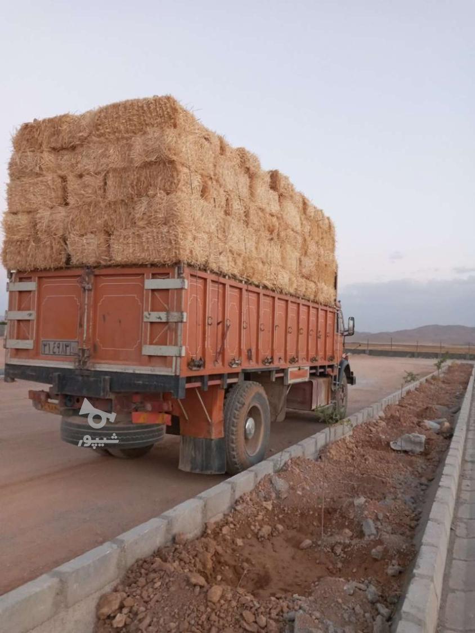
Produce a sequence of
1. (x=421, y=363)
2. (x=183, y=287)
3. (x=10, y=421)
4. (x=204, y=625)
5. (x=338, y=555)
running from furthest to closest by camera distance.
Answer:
(x=421, y=363) > (x=10, y=421) > (x=183, y=287) > (x=338, y=555) > (x=204, y=625)

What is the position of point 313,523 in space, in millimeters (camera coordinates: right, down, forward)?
(819, 2223, 5430)

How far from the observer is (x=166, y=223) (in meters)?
5.73

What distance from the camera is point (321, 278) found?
420 inches

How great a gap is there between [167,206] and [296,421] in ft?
24.9

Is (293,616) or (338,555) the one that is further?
(338,555)

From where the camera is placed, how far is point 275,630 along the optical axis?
3324mm

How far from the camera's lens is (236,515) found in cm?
521

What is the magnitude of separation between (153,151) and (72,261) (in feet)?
5.54

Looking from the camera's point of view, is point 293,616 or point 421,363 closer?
point 293,616

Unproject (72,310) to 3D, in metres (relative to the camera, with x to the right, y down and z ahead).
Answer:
(-2.05, -0.08, 6.27)

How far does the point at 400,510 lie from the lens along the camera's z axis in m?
5.66

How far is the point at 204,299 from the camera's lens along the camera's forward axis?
6.12 metres

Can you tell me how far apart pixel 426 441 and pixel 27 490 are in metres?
6.83

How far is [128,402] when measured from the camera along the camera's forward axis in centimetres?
590

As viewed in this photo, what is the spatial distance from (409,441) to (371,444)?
26.2 inches

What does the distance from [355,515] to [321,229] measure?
6.49 m

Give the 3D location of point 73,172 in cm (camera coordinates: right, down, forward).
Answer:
(-210, -184, 647)

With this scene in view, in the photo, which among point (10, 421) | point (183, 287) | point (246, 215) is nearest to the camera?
point (183, 287)

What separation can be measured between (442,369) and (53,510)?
1057 inches

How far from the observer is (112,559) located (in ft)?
12.0

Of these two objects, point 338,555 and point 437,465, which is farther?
point 437,465

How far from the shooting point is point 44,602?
309cm
